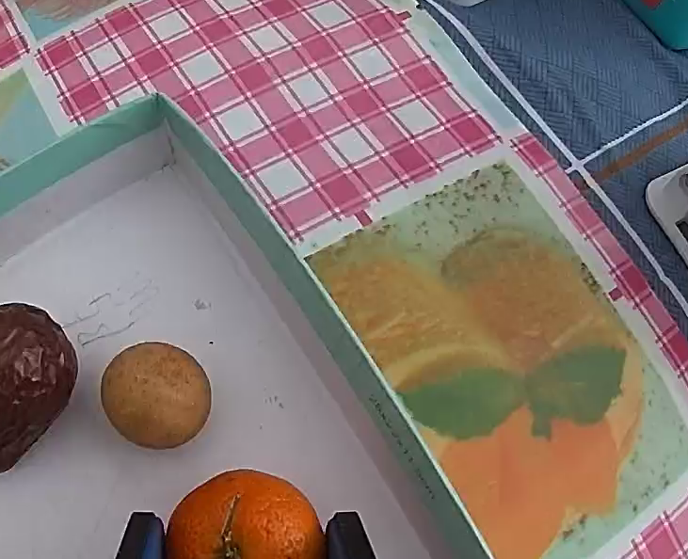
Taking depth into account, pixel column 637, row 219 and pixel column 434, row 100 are eight centimetres apart.
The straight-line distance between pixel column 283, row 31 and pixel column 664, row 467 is nineteen centimetres.
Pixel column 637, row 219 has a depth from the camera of eighteen centimetres.
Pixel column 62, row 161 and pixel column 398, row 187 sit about ten centimetres from each other.
